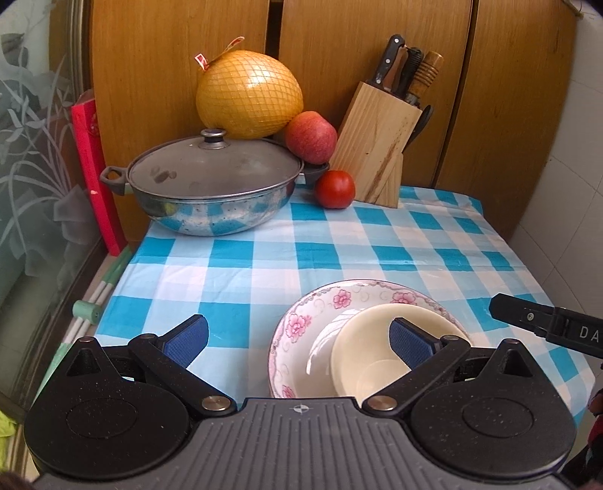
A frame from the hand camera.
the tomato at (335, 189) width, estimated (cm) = 6.9
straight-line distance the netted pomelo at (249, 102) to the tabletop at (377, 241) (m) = 0.274
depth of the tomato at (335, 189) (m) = 0.442
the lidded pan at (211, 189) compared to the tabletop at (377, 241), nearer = lidded pan
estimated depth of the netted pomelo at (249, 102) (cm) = 33.8
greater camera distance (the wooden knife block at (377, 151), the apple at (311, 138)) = wooden knife block
